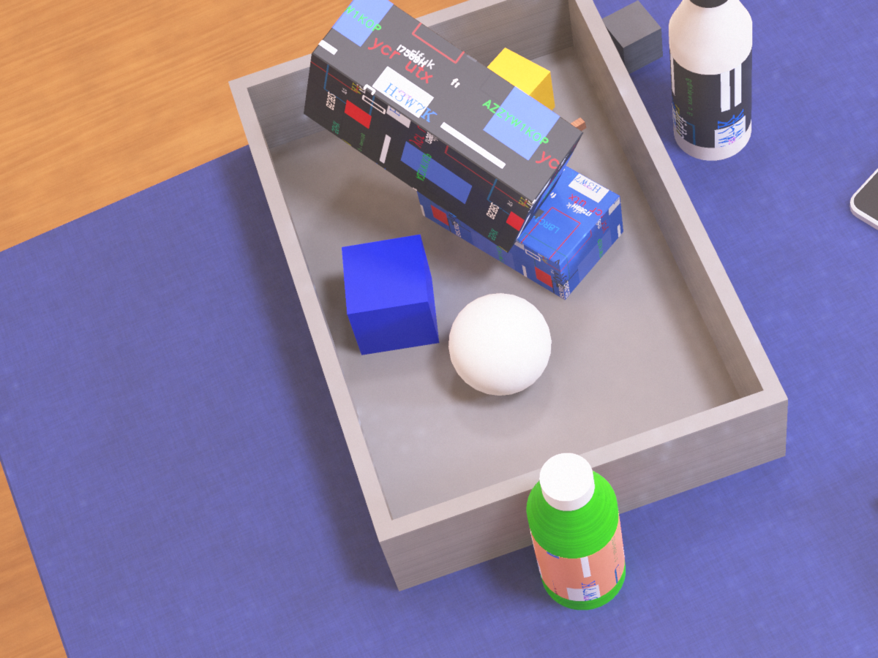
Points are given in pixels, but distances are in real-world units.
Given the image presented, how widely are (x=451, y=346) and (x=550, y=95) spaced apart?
0.767 ft

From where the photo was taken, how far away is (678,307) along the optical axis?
1228mm

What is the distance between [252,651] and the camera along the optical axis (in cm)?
114.6

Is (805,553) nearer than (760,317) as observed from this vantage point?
Yes

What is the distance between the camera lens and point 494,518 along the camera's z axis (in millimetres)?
1111

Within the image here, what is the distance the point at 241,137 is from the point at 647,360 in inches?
43.14

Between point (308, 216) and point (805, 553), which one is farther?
point (308, 216)

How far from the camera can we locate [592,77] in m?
1.325

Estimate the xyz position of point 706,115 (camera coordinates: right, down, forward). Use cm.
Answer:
(18.2, -14.6, 124.6)

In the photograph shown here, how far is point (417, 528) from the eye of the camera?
3.579ft

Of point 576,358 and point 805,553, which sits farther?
point 576,358

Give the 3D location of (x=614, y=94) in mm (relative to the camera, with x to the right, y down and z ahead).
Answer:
(121, -161, 1259)

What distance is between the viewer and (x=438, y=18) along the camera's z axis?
129.4 centimetres

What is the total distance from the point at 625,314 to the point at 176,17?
1.246 m

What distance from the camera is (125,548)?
1.196m

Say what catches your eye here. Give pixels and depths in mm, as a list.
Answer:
- cube [390, 295]: 1201 mm

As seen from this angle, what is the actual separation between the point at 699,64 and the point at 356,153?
269 millimetres

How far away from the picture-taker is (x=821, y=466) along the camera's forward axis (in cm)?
115.7
